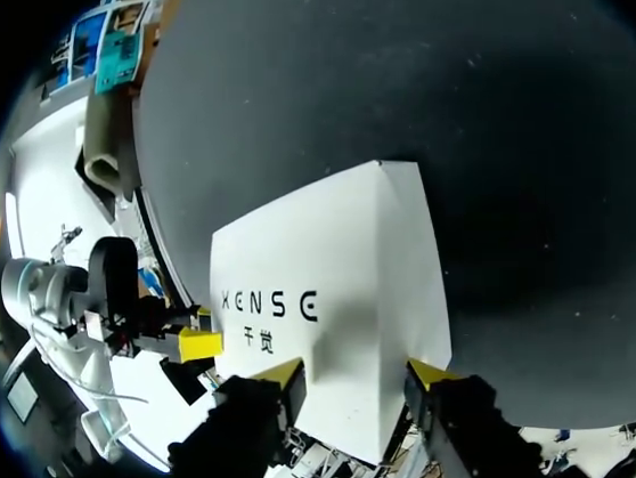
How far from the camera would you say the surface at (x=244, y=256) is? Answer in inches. around 6.6 in
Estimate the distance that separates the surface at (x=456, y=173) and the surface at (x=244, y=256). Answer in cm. around 14.7 cm
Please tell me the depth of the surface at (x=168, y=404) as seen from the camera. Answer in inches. around 85.0 in
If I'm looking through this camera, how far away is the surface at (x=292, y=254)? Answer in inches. around 5.2 in
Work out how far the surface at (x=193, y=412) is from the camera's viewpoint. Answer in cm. around 228.2 cm
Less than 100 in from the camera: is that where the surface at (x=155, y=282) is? yes
